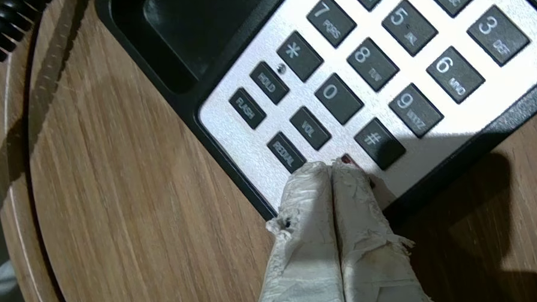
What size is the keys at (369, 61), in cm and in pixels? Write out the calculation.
Physical span ≈ 1.4 cm
Edge pixels: (357, 48), (387, 80)
Apparent span = √((387 - 357)² + (80 - 48)²) = 44 px
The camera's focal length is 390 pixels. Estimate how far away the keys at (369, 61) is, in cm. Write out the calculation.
Depth = focal length × physical span / apparent span = 390 × 1.4 / 44 = 12.4 cm
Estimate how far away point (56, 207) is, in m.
0.213
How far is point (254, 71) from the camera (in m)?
0.137
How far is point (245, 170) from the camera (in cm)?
14.6
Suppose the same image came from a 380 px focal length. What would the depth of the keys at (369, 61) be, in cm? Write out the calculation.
Depth = focal length × physical span / apparent span = 380 × 1.4 / 44 = 12.1 cm
